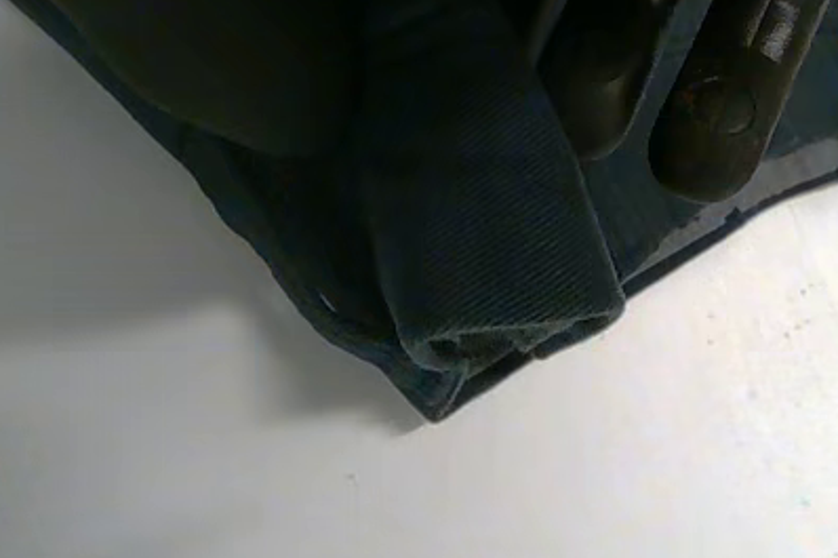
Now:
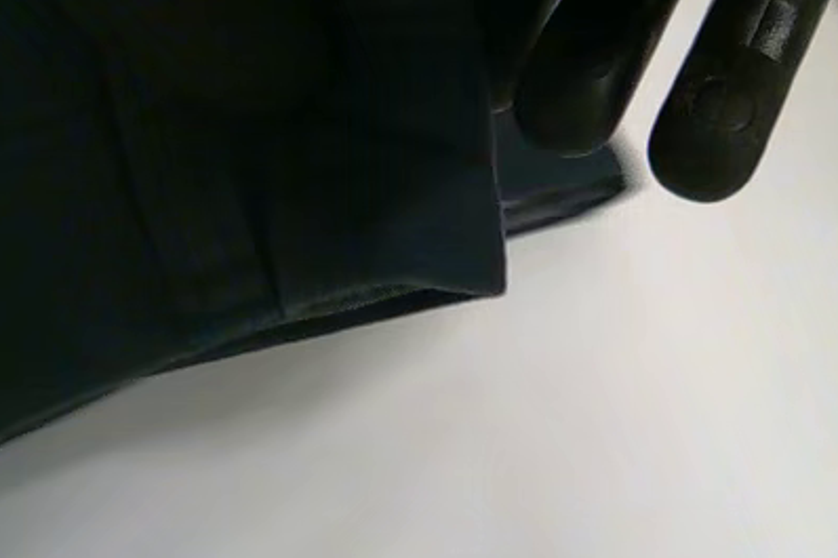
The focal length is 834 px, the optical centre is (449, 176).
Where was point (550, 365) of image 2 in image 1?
out of view
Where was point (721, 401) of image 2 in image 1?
out of view
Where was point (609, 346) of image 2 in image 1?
out of view
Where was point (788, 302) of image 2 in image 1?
out of view
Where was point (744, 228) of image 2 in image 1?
out of view
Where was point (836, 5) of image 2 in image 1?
out of view
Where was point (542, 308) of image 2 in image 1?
out of view
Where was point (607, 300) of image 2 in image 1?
out of view
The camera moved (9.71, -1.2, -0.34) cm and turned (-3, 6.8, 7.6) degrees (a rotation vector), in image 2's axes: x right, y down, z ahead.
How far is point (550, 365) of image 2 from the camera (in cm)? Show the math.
In image 1: out of view, so can't triangulate
Depth ≈ 27.4 cm
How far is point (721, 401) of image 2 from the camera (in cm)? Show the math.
In image 1: out of view, so can't triangulate
Depth ≈ 33.3 cm
